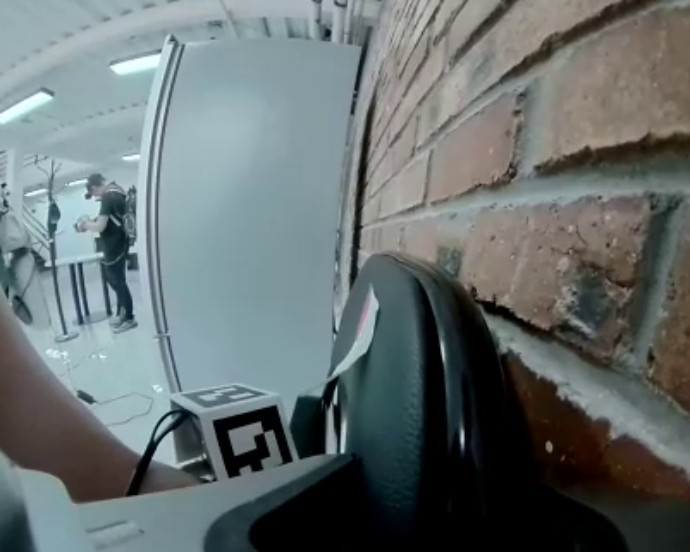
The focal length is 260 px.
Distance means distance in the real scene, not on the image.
> Pixel (518,301) and pixel (604,172): distance? Spell it out.
six centimetres
> please estimate depth for pixel (518,301)
Spell it out.
nine centimetres
> In terms of distance from the camera, by what margin does pixel (310,262) exceed pixel (604,172)? Spell it out.
sixty-six centimetres
> How far is pixel (560,100) to pixel (520,372)? Spell it out.
ten centimetres
> Give me the range from the camera to pixel (560,100). Spell it out.
seven centimetres
